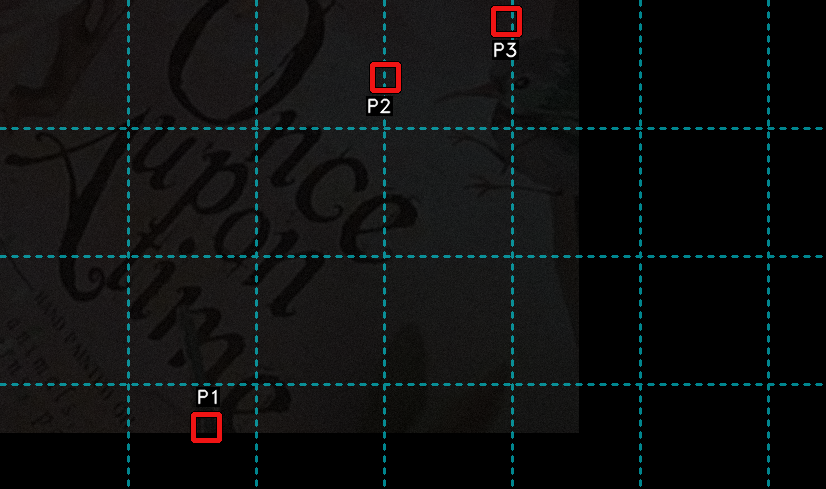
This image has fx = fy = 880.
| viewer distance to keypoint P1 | 4 inches. |
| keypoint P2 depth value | 5 inches. |
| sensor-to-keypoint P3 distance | 5 inches. |
